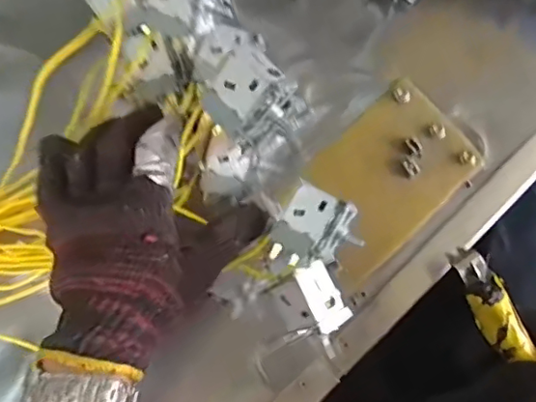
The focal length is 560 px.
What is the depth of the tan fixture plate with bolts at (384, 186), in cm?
44.6
